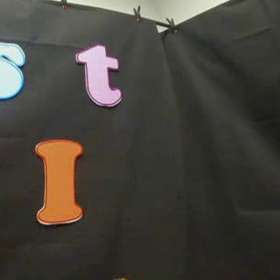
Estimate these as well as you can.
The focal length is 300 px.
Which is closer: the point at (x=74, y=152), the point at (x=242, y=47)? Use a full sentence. Looking at the point at (x=74, y=152) and the point at (x=242, y=47), what sits nearer the lens is the point at (x=74, y=152).
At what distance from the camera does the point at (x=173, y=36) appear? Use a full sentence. Relative to the camera, the point at (x=173, y=36) sits at a depth of 1.48 meters.
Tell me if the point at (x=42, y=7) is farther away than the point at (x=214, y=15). No.
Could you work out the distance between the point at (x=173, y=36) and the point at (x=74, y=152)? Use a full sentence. In the real scene, the point at (x=173, y=36) and the point at (x=74, y=152) are separated by 0.90 meters, point to point.
